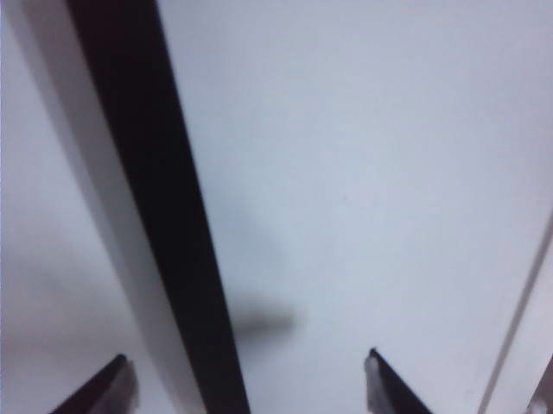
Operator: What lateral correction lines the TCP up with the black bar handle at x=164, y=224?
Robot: Left: 2.0 centimetres
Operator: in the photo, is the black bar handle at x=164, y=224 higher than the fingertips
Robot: Yes
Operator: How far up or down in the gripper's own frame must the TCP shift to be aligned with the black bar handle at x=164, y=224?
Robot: Up: 2.9 centimetres
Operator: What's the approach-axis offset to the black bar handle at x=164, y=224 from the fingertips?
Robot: About 1.8 centimetres
